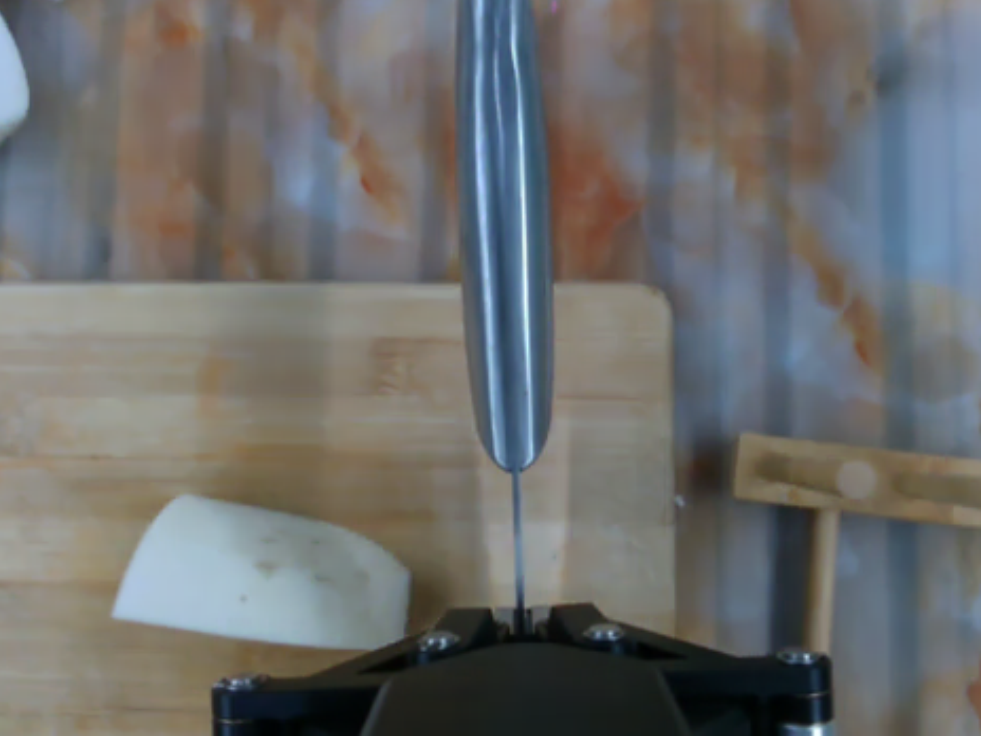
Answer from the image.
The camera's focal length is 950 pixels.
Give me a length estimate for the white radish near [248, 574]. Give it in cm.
8.2
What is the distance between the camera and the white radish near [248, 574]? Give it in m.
0.281
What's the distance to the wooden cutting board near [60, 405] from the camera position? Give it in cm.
32.1
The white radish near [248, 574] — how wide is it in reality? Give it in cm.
3.9
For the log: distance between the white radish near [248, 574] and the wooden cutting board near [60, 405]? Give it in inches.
3.8
